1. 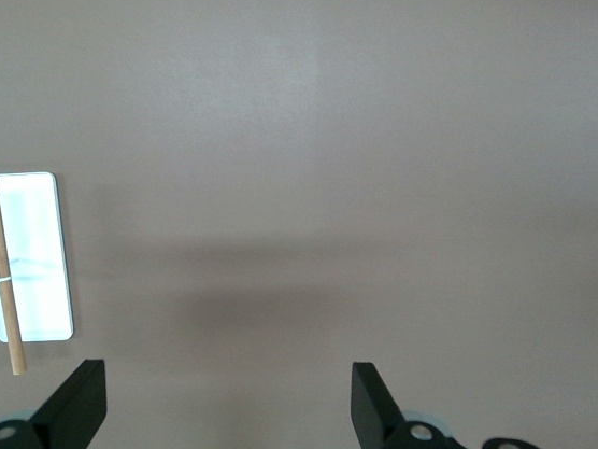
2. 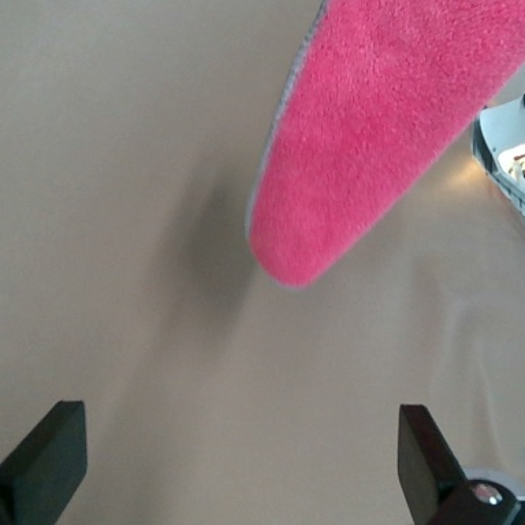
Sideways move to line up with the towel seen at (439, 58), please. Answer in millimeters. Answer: 77 mm right, more or less.
